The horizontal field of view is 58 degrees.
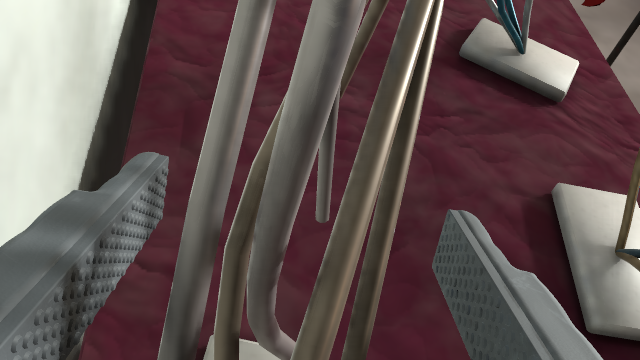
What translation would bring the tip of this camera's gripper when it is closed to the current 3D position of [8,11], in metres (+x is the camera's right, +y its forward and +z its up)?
(-0.175, 0.125, 0.110)

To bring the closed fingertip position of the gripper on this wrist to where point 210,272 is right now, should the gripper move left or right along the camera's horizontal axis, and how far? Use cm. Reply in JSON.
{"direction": "left", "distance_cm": 1.9}

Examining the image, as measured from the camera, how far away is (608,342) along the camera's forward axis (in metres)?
0.51

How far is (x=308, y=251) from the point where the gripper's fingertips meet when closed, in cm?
30.9

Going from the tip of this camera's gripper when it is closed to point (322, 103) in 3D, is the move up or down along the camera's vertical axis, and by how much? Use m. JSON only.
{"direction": "up", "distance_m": 0.025}

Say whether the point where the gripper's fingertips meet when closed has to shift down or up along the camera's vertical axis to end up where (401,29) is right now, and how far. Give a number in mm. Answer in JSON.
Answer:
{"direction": "up", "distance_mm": 55}

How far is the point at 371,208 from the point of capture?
5.66 inches

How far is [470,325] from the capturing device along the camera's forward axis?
16.4 cm

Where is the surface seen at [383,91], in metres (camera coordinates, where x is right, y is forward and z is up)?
(0.017, 0.153, 0.024)

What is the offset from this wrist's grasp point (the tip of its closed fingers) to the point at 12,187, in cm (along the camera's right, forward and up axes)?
(-18.8, 15.3, 0.7)

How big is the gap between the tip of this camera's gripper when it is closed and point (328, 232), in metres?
0.33

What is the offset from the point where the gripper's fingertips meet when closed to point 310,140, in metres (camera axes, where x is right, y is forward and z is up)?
(0.004, -0.108, 0.019)

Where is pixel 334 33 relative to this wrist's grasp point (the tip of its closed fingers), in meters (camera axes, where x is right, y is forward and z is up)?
(0.008, -0.123, 0.034)

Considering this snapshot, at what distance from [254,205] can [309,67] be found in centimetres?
10.8

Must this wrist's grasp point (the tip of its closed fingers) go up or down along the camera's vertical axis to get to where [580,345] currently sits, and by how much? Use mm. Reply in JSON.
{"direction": "down", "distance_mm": 26}

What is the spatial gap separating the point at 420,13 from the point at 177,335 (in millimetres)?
108

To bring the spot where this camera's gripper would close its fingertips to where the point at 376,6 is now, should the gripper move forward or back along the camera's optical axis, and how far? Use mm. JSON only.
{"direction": "forward", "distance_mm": 29}

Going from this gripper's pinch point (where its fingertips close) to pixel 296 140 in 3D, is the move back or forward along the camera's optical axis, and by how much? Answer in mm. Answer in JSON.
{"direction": "back", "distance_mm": 108}

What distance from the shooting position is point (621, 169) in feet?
2.19
